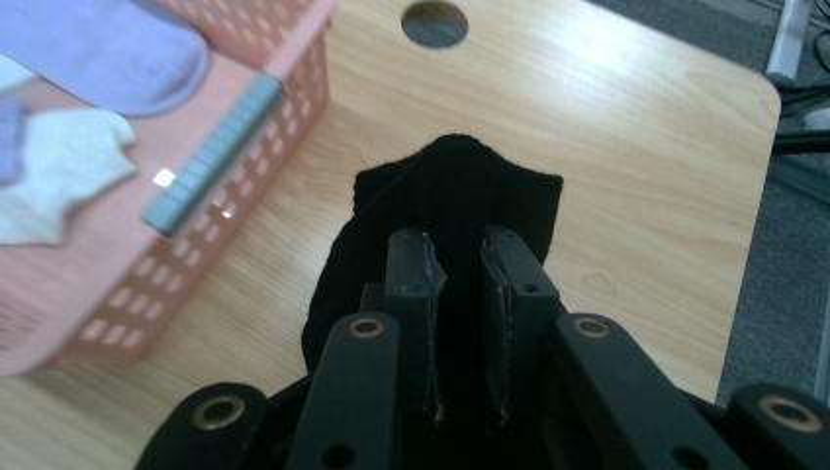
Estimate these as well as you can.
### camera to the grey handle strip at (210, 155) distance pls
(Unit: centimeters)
16.8 cm

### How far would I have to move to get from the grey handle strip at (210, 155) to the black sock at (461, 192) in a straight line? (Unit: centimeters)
11.6 cm

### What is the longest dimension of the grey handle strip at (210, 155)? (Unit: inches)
3.1 in

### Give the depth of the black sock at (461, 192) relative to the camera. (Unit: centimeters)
10.0 cm

